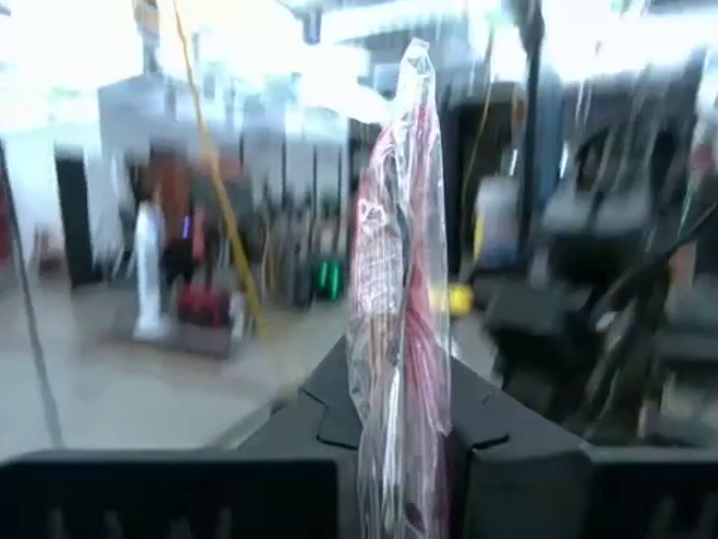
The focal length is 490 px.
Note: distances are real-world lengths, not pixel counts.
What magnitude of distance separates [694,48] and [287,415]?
4.825m

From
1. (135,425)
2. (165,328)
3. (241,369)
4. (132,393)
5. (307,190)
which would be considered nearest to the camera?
(135,425)

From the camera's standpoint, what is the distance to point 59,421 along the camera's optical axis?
2549mm

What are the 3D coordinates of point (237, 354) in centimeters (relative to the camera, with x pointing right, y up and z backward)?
(-95.4, -65.8, -373.1)

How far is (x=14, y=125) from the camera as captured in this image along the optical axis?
418.5 centimetres

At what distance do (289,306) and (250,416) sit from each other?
233.6 centimetres

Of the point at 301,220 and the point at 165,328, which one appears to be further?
the point at 301,220

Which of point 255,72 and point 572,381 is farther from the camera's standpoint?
point 255,72

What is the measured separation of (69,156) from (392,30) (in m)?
3.192

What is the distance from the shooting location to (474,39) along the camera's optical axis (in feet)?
14.088

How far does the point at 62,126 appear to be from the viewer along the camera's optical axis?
167.88 inches

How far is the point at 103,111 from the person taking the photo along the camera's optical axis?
4.314 metres

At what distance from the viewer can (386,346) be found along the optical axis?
75 millimetres

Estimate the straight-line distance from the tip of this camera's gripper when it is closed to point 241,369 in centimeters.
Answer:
346.3

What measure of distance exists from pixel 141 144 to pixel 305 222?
5.544 feet

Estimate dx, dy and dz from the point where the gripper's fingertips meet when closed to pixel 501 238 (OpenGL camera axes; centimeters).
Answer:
(35.6, 9.8, -114.0)

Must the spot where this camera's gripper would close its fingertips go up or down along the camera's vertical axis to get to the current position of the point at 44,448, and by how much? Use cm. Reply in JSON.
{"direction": "down", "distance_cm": 85.8}

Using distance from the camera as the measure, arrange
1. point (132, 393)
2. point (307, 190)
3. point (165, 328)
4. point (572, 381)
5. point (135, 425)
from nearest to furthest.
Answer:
1. point (572, 381)
2. point (135, 425)
3. point (132, 393)
4. point (165, 328)
5. point (307, 190)

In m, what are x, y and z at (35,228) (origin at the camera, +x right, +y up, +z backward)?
(-3.085, 0.393, -4.445)

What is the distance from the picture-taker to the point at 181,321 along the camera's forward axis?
4.250 m

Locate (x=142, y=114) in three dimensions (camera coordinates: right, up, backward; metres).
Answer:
(-1.990, 1.424, -4.359)

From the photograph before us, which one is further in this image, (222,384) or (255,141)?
(255,141)

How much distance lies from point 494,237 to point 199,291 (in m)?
3.425

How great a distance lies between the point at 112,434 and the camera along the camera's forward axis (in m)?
2.430

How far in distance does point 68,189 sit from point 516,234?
450.1 cm

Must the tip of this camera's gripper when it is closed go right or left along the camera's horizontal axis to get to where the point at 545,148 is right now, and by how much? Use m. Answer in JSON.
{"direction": "right", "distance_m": 0.397}

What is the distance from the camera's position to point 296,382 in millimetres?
3160
